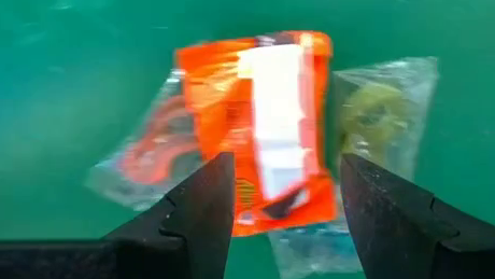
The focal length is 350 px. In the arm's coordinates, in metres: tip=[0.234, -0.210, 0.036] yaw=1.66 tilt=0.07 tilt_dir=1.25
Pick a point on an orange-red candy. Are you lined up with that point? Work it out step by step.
Orange-red candy: pixel (259, 129)
Where the gripper would land: (284, 150)
Offset right in the image ≈ -0.008 m
Offset up in the image ≈ 0.008 m
Image right, in the arm's axes = (cos(yaw), sin(yaw)) = (cos(1.66), sin(1.66)) = (-0.089, 0.996)
Image up, in the arm's axes = (-sin(yaw), cos(yaw)) = (-0.996, -0.089)
Move = offset right × image right + offset up × image up = -0.008 × (-0.089, 0.996) + 0.008 × (-0.996, -0.089) = (-0.007, -0.009) m
New position = tip + move = (0.234, -0.210) + (-0.007, -0.009) = (0.227, -0.219) m
Distance to move = √((-0.007)² + (-0.009)²) = 0.011 m
Lined up (within 0.02 m)? 0.011 < 0.02, so yes
